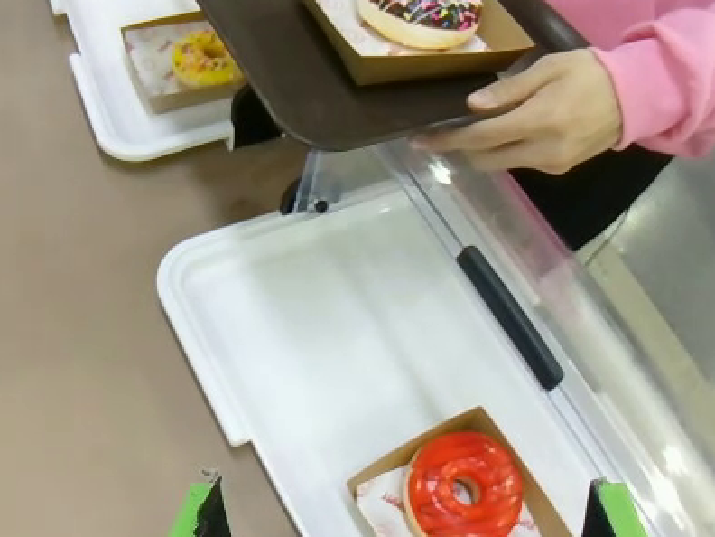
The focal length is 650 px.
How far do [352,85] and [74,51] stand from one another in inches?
17.28

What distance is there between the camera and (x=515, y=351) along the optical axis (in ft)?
1.841

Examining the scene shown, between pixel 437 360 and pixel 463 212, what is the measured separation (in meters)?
0.165

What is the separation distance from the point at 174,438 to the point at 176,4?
545 millimetres

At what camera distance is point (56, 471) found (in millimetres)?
438

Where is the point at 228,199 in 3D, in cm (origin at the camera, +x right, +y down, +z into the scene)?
(-12.1, -6.5, 60.6)

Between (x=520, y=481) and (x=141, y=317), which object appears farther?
(x=141, y=317)

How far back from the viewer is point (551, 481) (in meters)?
0.499

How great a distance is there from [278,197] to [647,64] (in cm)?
35.2

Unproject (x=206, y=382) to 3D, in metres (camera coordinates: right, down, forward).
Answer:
(-0.113, 0.084, 0.475)

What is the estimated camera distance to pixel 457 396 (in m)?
0.528

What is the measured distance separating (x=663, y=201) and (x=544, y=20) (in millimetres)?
1898

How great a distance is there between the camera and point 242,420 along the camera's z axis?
0.464 m

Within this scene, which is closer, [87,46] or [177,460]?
[177,460]

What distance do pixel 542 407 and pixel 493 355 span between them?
6.3 centimetres

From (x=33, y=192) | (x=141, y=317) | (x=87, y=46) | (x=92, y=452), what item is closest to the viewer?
(x=92, y=452)

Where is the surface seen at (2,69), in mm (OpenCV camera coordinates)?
(-407, -233, 654)

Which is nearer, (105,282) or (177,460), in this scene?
(177,460)

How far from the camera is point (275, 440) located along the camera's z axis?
48.0 centimetres

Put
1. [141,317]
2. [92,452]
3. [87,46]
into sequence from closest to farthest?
1. [92,452]
2. [141,317]
3. [87,46]

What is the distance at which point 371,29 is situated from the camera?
0.441m

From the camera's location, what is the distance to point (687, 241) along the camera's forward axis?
2076mm

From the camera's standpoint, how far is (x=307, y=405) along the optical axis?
0.501 m
